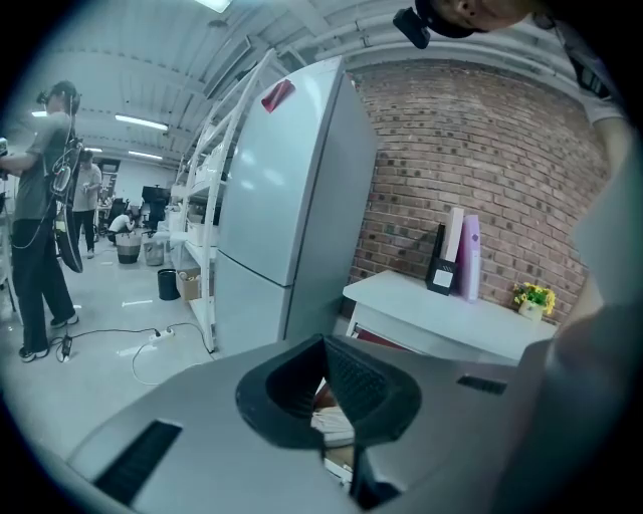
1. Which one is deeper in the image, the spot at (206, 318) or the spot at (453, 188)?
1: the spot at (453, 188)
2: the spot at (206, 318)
2
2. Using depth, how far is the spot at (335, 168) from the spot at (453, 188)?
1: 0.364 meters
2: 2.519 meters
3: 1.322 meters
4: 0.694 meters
4
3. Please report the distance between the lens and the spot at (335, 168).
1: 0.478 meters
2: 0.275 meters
1
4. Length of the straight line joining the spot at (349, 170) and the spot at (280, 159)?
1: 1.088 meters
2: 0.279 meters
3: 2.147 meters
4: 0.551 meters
2
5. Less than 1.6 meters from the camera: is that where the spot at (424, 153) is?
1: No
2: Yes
2
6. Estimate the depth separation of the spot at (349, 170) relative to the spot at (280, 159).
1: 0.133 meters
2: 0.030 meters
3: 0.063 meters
1
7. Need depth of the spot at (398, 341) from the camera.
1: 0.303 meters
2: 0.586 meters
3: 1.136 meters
1
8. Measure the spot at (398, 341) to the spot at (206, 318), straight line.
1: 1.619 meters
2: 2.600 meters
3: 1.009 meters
3
